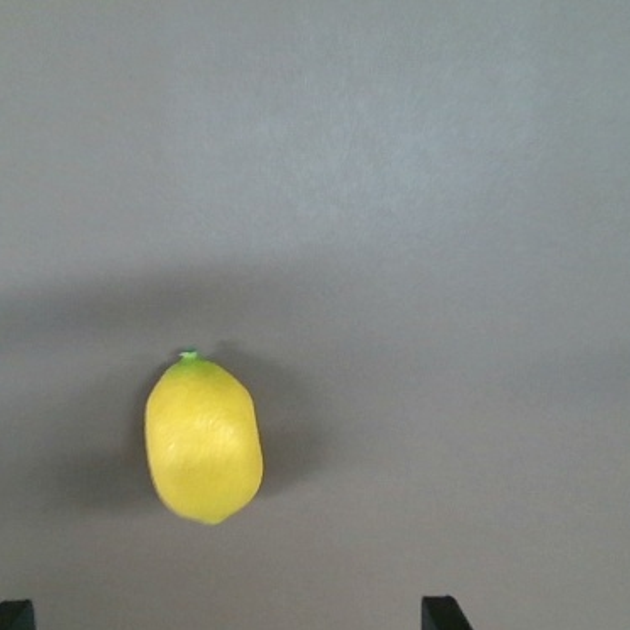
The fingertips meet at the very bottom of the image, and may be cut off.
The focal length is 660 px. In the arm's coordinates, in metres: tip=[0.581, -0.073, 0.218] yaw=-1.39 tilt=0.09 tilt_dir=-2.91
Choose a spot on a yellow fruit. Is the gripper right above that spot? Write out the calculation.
Yellow fruit: pixel (204, 446)
Where the gripper would land: (247, 413)
Error right in the picture ≈ -0.022 m
Error up in the picture ≈ -0.012 m
Picture right, in the arm's axes = (cos(yaw), sin(yaw)) = (cos(-1.39), sin(-1.39)) = (0.180, -0.984)
Picture up, in the arm's axes = (-sin(yaw), cos(yaw)) = (0.984, 0.180)
Move = error right · picture right + error up · picture up = -0.022 · (0.180, -0.984) + (-0.012) · (0.984, 0.180) = (-0.016, 0.019) m
Goal = tip + move = (0.581, -0.073) + (-0.016, 0.019) = (0.565, -0.054) m
Distance to move = √((-0.016)² + 0.019²) = 0.025 m
Lined up (within 0.02 m)? 0.025 ≥ 0.02, so no
